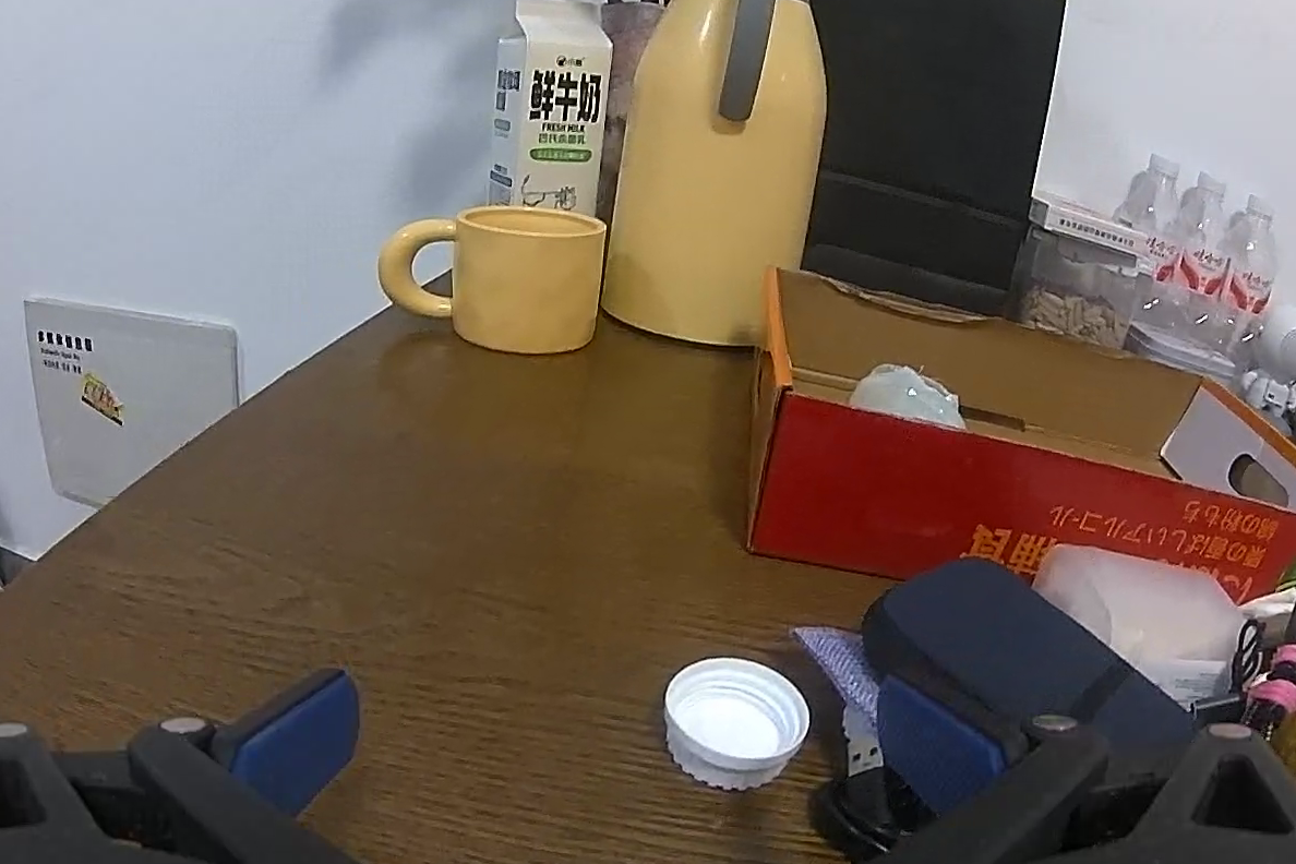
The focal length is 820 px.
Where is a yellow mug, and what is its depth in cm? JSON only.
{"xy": [529, 270], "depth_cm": 47.0}
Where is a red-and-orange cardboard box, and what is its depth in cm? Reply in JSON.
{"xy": [1027, 481], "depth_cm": 28.4}
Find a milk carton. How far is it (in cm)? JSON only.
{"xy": [554, 73], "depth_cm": 56.3}
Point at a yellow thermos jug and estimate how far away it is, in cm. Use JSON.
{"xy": [718, 176], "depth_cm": 49.6}
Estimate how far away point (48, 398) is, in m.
1.014
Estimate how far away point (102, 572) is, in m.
0.254
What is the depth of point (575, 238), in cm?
47.1
